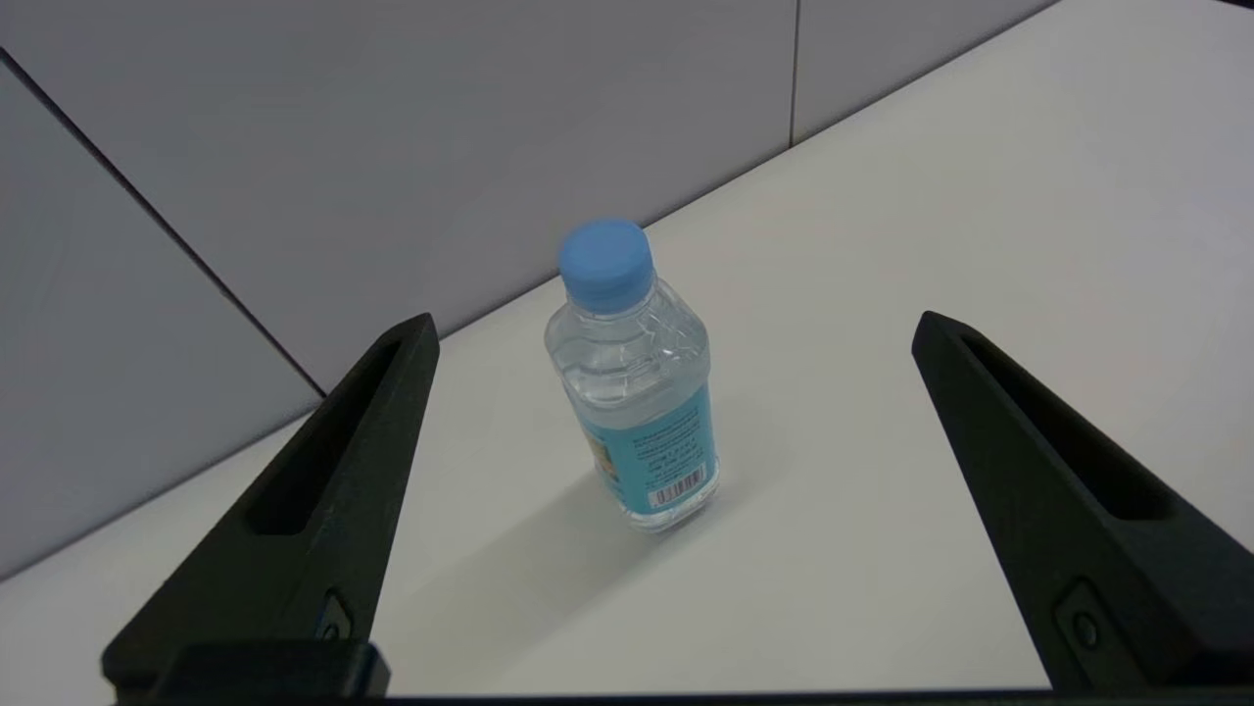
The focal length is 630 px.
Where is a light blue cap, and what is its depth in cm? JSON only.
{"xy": [607, 258], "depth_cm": 21.8}
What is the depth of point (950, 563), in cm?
30.9
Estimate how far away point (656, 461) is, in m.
0.28
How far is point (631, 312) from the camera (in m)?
0.23
